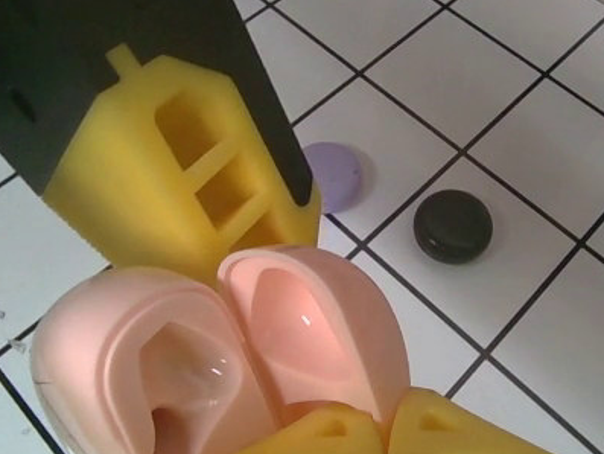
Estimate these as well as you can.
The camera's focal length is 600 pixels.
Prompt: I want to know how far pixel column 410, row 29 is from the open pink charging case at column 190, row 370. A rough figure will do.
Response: 43 cm

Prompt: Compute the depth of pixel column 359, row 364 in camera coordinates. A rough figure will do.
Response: 8 cm

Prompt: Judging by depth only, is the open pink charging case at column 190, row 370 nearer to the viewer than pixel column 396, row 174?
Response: yes

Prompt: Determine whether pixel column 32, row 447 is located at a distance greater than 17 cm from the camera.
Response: yes

